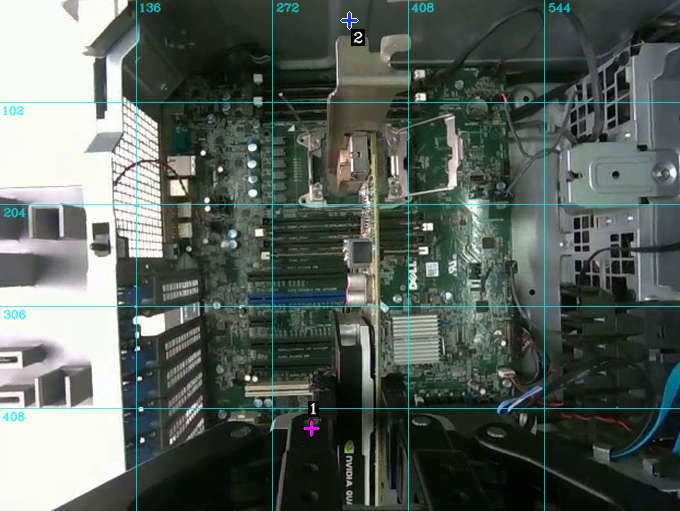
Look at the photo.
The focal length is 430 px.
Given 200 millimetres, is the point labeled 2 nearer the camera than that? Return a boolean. False
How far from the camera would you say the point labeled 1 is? 104 millimetres
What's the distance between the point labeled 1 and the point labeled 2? 306 millimetres
